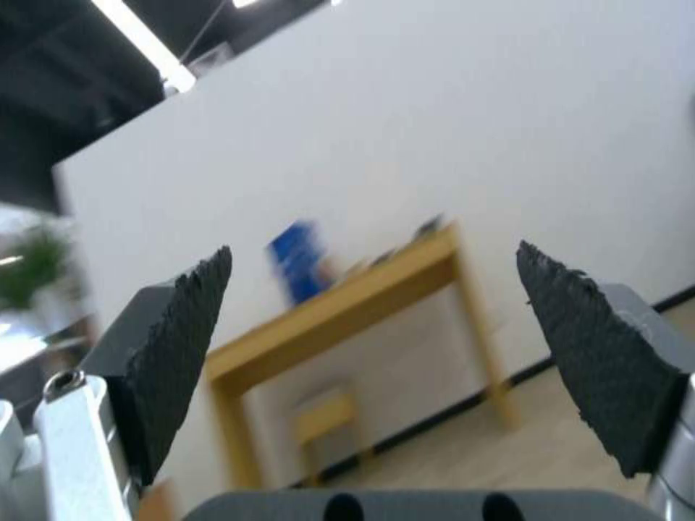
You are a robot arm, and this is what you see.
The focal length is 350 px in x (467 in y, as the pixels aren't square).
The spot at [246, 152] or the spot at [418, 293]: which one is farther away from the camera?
the spot at [246, 152]
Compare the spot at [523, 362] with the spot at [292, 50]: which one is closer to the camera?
the spot at [523, 362]
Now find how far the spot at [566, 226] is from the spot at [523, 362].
0.67 m
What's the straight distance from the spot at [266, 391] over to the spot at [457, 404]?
1.17 m
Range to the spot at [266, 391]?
2.22 m
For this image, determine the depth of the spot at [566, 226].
2.11 m
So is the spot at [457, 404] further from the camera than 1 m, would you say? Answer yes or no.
yes
